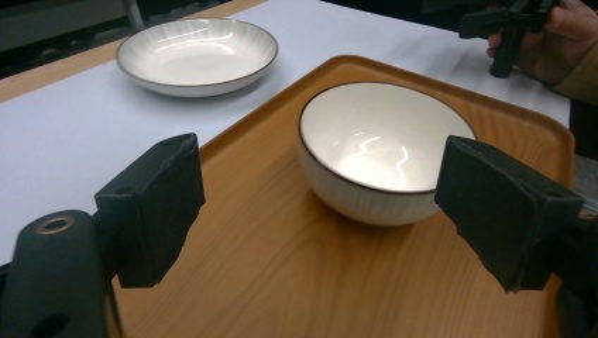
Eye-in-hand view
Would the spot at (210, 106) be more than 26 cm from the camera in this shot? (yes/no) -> Yes
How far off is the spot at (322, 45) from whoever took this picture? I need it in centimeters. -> It's 44.9 cm away.
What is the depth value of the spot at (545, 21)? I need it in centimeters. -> Roughly 31.8 cm.
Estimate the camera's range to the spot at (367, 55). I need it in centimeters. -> The depth is 43.2 cm.
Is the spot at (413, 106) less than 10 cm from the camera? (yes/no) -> No
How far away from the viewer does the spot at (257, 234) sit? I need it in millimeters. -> Maybe 212 mm.
